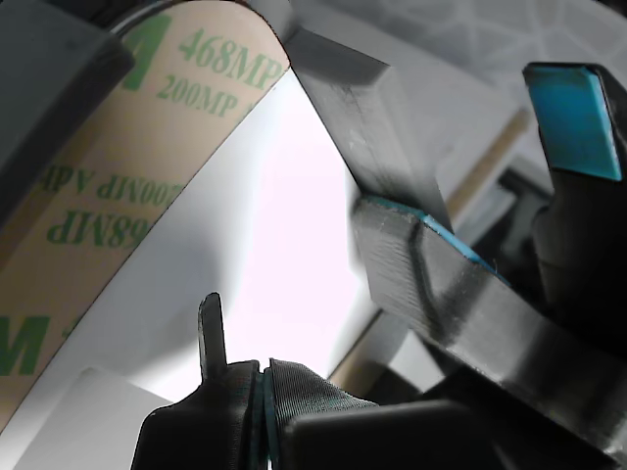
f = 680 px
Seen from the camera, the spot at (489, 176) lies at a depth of 1.64 m.
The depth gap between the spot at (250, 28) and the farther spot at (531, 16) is 1.95 m.
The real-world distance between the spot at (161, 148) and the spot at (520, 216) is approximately 2.07 m.
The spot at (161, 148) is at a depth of 0.10 m.
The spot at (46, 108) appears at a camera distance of 0.06 m.
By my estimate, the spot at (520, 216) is 2.06 m from the camera.
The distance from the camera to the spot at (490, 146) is 1.67 m.
